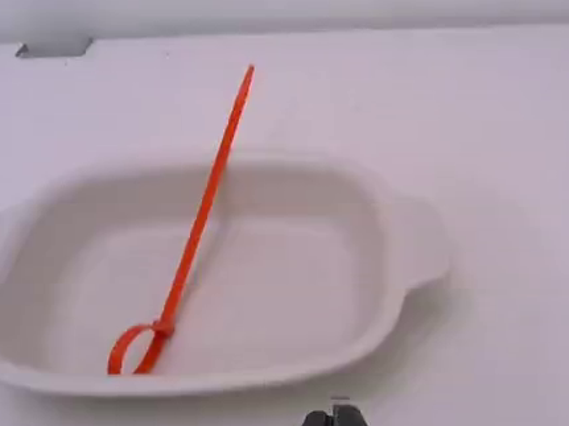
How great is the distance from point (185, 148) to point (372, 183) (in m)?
0.158

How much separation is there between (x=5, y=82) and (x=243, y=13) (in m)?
0.221

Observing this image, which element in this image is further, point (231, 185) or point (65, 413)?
point (231, 185)

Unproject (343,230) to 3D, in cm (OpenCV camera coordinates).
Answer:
(3.4, 1.0, 29.3)

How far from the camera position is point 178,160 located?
30.9 centimetres

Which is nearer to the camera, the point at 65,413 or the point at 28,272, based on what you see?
the point at 65,413

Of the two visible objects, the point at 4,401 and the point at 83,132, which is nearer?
the point at 4,401

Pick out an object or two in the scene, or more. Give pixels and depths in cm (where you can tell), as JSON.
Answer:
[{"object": "fastened cable tie", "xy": [192, 234]}, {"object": "white handled dish", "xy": [416, 269], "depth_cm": 23.5}]

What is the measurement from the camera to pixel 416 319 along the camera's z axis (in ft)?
0.831

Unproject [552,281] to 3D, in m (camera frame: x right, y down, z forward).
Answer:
(0.144, 0.037, 0.264)

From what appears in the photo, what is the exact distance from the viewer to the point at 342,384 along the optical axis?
9.10 inches

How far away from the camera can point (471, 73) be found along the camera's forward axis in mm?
431

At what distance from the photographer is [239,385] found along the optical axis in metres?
0.201

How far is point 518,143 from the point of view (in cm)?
35.6

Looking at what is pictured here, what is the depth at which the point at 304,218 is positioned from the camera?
1.006 ft

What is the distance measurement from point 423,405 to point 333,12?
1.338 ft

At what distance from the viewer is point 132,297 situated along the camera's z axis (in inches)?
11.07

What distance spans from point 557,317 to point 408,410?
95mm
